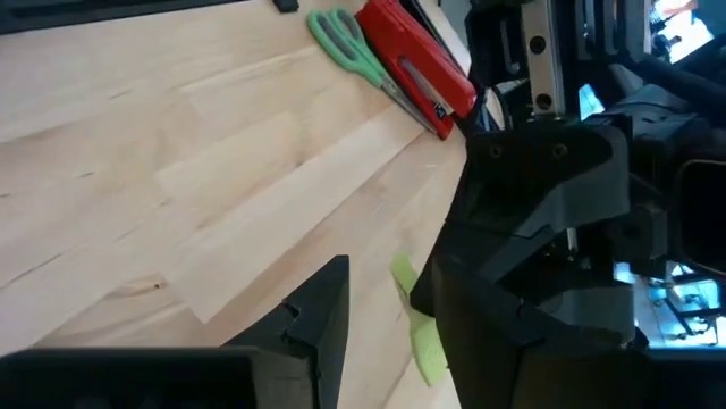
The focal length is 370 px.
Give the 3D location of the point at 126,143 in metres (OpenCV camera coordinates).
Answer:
(-0.141, -0.039, 0.221)

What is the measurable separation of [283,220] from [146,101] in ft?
0.39

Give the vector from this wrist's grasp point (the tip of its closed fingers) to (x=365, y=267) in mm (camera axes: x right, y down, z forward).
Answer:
(-6, 32, 203)

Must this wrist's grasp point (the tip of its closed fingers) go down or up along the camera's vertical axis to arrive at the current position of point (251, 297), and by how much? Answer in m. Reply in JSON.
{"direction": "down", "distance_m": 0.039}

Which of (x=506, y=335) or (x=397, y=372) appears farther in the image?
(x=397, y=372)

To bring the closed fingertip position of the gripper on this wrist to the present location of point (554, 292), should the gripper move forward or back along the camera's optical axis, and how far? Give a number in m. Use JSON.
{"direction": "forward", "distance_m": 0.024}

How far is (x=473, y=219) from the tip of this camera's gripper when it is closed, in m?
0.04

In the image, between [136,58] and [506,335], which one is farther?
[136,58]

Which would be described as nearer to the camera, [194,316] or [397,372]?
[194,316]

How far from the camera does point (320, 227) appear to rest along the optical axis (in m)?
0.30

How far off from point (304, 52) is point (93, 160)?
21.8cm

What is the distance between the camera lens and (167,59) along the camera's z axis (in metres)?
0.26

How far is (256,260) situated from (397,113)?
0.832 feet

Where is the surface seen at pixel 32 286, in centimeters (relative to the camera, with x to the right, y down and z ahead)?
(-15.4, 3.7, 17.2)

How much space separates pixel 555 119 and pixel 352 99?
0.27 meters

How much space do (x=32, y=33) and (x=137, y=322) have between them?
17.4 centimetres

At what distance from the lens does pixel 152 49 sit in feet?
0.83

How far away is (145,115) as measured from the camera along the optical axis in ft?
0.77

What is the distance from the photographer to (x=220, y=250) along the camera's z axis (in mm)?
237

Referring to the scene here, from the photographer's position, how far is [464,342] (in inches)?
3.26

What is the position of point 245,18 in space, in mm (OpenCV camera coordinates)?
(-101, -167, 323)

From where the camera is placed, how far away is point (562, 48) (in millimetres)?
133

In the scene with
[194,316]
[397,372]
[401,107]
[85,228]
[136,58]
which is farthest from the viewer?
[401,107]

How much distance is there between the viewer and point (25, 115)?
19.3 cm

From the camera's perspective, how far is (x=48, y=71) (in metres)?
0.21

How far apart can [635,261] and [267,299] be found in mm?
203

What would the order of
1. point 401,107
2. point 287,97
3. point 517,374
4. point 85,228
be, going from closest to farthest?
point 517,374 → point 85,228 → point 287,97 → point 401,107
